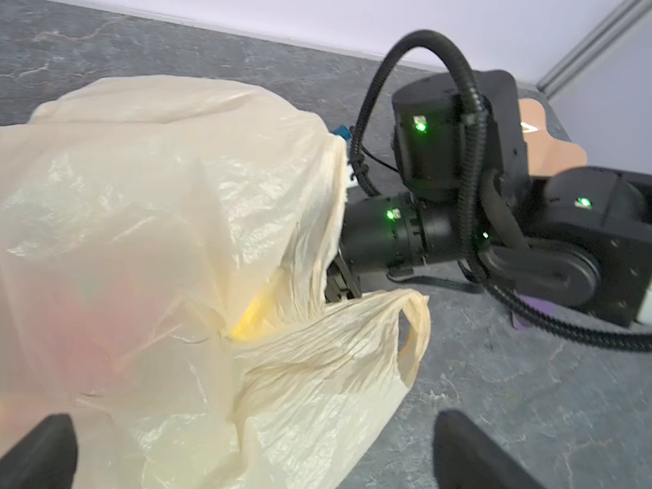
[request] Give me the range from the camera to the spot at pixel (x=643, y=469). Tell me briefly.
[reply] It's about 553 mm away.
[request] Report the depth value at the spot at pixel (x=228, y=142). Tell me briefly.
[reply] It's roughly 222 mm from the lens.
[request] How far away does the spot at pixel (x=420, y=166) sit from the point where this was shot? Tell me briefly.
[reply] I'd say 277 mm.
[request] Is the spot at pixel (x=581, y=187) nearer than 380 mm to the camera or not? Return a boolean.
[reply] True
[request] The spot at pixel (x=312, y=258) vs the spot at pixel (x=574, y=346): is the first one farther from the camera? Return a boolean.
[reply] False
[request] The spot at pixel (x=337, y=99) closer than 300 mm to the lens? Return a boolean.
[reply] False
